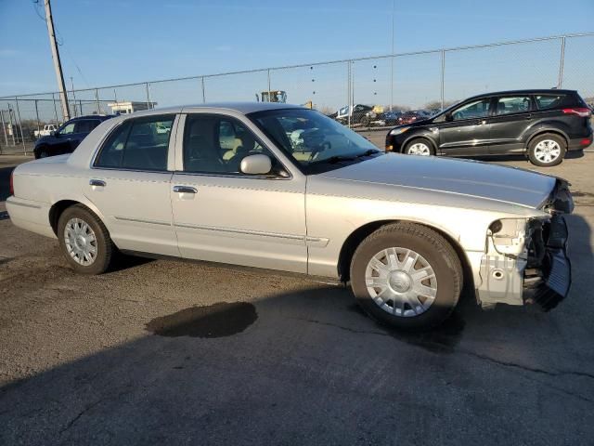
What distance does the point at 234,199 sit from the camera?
3.73 m

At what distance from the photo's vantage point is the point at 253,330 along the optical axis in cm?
349

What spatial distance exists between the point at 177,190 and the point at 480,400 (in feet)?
9.03

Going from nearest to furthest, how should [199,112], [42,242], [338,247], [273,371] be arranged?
[273,371], [338,247], [199,112], [42,242]

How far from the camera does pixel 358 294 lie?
3.51 m

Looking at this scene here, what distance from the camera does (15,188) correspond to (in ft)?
16.8

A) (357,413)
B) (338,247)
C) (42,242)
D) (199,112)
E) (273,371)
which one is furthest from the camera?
(42,242)

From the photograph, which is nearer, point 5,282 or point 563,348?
point 563,348

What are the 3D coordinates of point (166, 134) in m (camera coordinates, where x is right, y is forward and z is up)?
(-1.17, 4.21, 0.80)

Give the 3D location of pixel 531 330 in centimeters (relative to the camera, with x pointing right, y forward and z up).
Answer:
(167, 334, -76)

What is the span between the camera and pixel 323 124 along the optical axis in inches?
176

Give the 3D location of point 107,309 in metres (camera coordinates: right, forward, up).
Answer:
(-1.60, 3.97, -0.73)

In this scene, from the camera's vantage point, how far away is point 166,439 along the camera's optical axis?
7.72 feet

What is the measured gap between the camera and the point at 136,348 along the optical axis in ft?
10.8

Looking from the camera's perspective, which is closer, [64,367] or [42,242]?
[64,367]

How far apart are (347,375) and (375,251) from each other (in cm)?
91

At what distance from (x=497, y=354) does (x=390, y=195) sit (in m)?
1.24

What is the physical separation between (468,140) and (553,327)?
26.5 ft

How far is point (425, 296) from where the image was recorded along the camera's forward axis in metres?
3.27

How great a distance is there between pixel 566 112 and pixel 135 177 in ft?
30.7

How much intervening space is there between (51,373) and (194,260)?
1.49 metres

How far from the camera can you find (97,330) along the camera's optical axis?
3598 millimetres

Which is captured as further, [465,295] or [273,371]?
[465,295]
